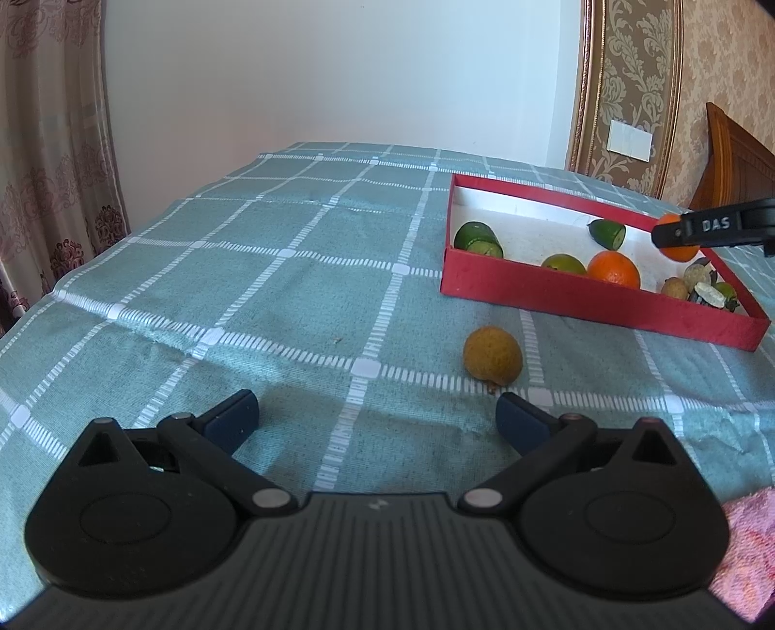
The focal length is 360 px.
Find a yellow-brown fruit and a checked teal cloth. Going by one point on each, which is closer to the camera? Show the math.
Yellow-brown fruit: at (492, 356), depth ≈ 15.6 cm
Checked teal cloth: at (242, 272), depth ≈ 24.5 cm
Comparison: 15.6 < 24.5
Closer to the camera: yellow-brown fruit
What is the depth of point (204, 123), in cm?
73.1
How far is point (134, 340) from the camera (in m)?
0.179
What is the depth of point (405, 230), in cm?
31.3
